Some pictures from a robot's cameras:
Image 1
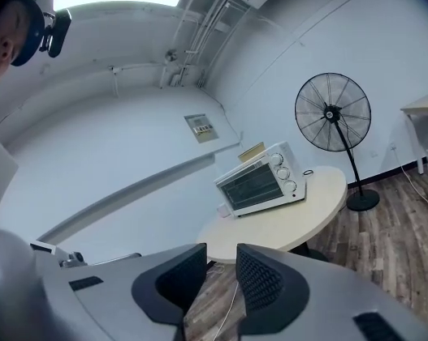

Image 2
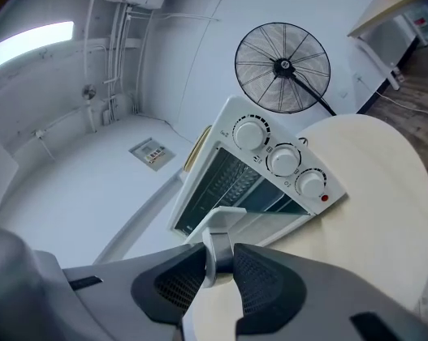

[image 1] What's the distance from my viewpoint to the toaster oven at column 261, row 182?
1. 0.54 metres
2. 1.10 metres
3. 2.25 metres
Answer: 1
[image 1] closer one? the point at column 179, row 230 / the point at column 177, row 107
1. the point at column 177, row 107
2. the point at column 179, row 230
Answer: 2
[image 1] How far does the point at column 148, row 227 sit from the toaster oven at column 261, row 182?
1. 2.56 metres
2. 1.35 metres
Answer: 2
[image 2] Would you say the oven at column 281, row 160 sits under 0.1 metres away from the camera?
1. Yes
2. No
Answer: 2
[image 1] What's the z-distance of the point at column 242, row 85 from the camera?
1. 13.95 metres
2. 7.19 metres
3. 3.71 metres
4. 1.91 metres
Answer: 4
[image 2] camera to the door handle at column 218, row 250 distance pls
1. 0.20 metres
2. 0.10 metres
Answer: 2
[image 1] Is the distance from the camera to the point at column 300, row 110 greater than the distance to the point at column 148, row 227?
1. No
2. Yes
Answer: 1
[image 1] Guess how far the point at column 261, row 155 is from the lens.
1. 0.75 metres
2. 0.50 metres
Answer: 2
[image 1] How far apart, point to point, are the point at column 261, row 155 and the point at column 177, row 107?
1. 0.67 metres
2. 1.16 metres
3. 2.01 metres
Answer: 3
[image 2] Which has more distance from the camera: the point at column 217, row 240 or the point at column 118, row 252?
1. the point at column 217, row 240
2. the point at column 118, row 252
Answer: 2
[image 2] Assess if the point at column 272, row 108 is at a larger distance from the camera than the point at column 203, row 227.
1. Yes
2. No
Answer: 1
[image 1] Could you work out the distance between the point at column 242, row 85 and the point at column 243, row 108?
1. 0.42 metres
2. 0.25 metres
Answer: 1
